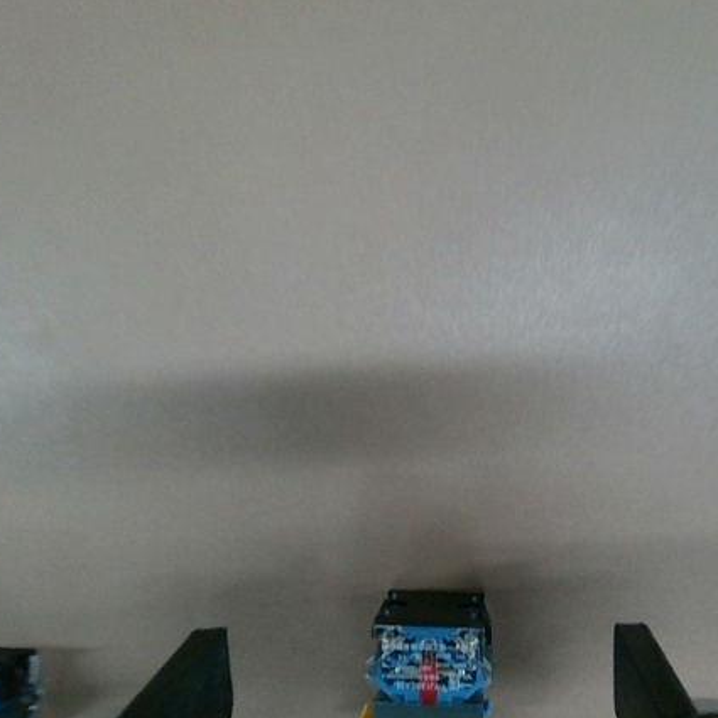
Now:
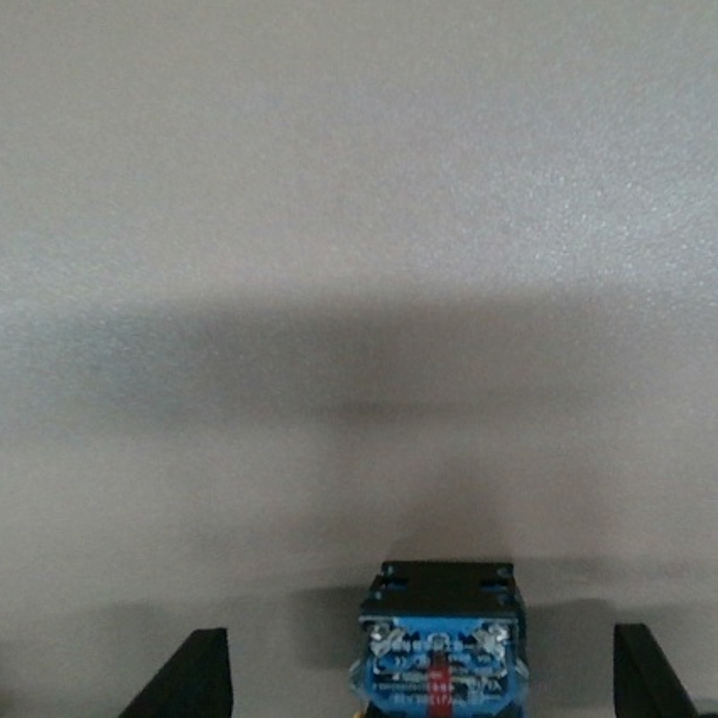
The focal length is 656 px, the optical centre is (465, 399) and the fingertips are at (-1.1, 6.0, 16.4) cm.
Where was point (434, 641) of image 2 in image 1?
[426, 644]
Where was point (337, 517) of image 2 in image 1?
[355, 541]
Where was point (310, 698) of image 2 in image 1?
[337, 682]
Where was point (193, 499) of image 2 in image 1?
[236, 527]
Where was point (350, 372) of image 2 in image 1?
[357, 428]
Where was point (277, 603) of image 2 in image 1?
[312, 607]
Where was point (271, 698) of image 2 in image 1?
[307, 681]
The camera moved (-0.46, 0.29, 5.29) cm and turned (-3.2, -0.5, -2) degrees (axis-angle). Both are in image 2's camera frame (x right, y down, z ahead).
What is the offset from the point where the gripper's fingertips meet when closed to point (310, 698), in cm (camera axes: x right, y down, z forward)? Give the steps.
Same point in image 1: (337, 682)
Lens distortion: small
With the camera's turn undone = (337, 682) rotated by (3.2, 0.5, 2) degrees = (337, 635)
Shift in y = 635 - 698 = -63 px
Pixels from centre = 635 - 399 = 236 px
Depth = (focal length * move down - pixels from centre * move ahead) / shift = (656 * 0.29 - 236 * 5.29) / (-63) = (190.24 - 1248.44) / (-63) = -1058.2 / (-63) = 16.8 cm
Right of the camera = (x - centre x) * depth / focal length = (310 - 465) * 16.8 / 656 = -4.0 cm
Down from the camera = (y - centre y) * depth / focal length = (698 - 399) * 16.8 / 656 = 7.7 cm
Offset = (right, down, depth) - fingertips = (-4.0, 7.7, 16.8) - (-1.1, 6.0, 16.4) = (-2.9, 1.7, 0.4) cm
Between the fingers? maybe
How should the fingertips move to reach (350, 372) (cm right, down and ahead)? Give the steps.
Same point in image 1: (357, 428)
Lens distortion: small
With the camera's turn undone = (357, 428) rotated by (3.2, 0.5, 2) degrees = (363, 388)
Shift in y = 388 - 372 = 16 px
Pixels from centre = 388 - 399 = -11 px
Depth = (focal length * move down - pixels from centre * move ahead) / shift = (656 * 0.29 - (-11) * 5.29) / 16 = (190.24 - (-58.19)) / 16 = 248.43 / 16 = 15.5 cm
Right of the camera = (x - centre x) * depth / focal length = (350 - 465) * 15.5 / 656 = -2.7 cm
Down from the camera = (y - centre y) * depth / focal length = (372 - 399) * 15.5 / 656 = -0.6 cm
Offset = (right, down, depth) - fingertips = (-2.7, -0.6, 15.5) - (-1.1, 6.0, 16.4) = (-1.6, -6.6, -0.9) cm
Between the fingers? no
